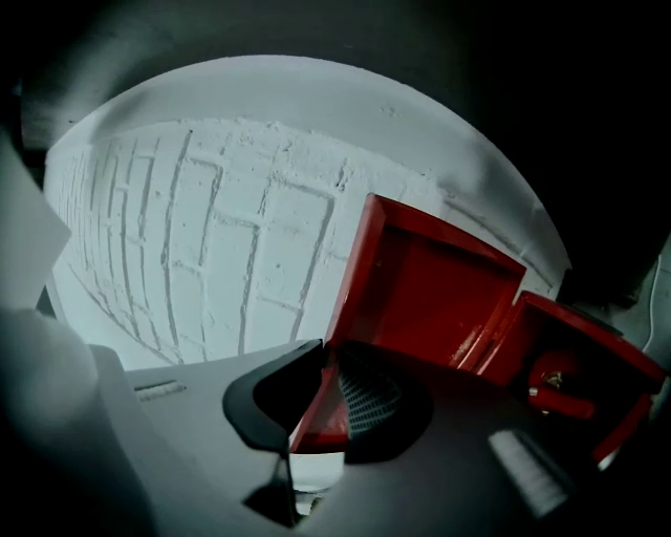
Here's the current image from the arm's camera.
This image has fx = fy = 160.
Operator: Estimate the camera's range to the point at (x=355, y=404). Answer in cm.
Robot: Approx. 8.1 cm.
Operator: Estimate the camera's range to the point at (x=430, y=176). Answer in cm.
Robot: Approx. 11.7 cm.
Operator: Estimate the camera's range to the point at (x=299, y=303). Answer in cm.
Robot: Approx. 16.0 cm.
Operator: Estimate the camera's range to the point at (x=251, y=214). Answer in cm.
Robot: Approx. 13.5 cm.
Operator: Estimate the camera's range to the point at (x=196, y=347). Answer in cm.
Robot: Approx. 18.4 cm.
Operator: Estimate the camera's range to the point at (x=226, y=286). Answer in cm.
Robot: Approx. 15.6 cm.
